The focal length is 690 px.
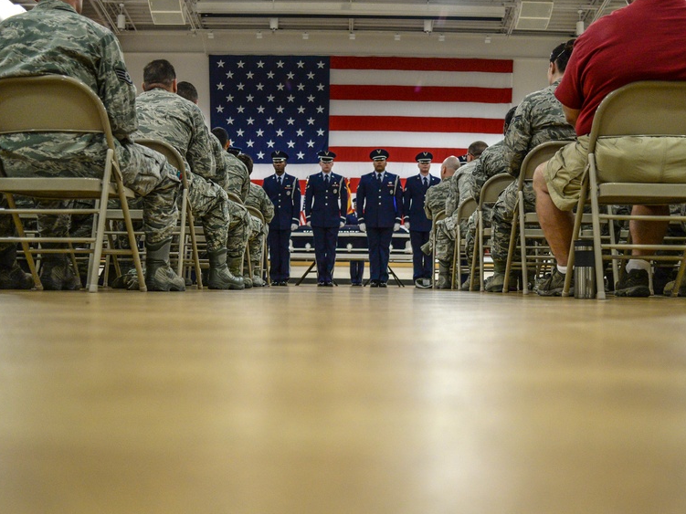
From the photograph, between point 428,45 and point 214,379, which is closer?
point 214,379

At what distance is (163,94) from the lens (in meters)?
2.98

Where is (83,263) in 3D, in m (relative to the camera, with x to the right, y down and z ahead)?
(-1.23, 0.03, 3.29)

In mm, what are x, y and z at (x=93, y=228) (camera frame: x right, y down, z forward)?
(-986, -112, 2742)

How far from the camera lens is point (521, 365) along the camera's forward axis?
1.41 ft

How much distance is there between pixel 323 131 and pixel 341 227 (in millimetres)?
2099

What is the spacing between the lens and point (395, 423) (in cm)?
25

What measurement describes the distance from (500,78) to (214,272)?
8656 mm

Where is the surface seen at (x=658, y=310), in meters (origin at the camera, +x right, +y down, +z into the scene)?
(0.53, 0.09, 1.14)

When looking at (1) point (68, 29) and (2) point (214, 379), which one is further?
(1) point (68, 29)

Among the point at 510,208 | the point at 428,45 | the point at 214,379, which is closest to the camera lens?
the point at 214,379

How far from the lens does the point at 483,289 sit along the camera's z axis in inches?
138

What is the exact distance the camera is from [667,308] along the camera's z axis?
4.14 feet

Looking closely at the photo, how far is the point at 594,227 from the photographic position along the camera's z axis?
1.89m

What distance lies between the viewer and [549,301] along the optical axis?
1672 millimetres

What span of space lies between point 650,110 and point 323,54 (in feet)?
31.3

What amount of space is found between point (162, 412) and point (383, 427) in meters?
0.09

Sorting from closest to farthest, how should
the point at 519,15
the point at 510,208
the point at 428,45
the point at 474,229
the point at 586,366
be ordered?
the point at 586,366, the point at 510,208, the point at 474,229, the point at 519,15, the point at 428,45

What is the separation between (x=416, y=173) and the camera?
34.5 feet

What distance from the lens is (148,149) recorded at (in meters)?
2.36

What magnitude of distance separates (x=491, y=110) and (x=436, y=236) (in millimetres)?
5349

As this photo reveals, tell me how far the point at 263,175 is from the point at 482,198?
7349 mm

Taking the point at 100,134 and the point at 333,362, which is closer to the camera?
the point at 333,362
